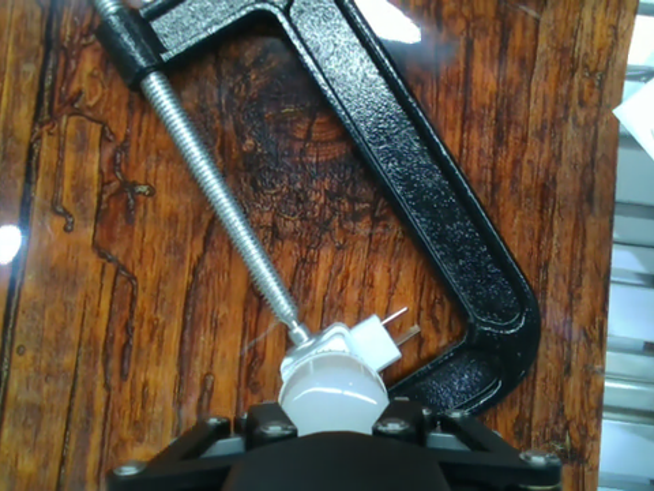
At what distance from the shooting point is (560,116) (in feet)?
1.18

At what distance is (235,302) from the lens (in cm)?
36.9

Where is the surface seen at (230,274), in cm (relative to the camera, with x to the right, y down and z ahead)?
(-5.7, 1.7, 36.9)

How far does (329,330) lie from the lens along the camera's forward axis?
34.5 cm

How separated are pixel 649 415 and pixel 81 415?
1.101 feet

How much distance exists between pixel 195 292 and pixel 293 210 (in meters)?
0.08

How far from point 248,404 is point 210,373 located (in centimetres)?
2.9

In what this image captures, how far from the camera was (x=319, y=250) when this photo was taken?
0.37m

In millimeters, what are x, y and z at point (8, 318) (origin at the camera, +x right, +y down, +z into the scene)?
(-189, 43, 375)

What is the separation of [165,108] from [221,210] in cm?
6.5

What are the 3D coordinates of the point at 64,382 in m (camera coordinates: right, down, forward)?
(-0.155, 0.081, 0.373)

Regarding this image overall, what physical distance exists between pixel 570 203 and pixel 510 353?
0.10m

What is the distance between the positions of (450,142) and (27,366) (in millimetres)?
284

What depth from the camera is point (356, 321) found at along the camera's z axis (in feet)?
1.20

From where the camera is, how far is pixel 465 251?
0.35m

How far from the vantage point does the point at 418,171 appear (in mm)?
354

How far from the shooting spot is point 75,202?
1.225 ft

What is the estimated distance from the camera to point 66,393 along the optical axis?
0.37 meters
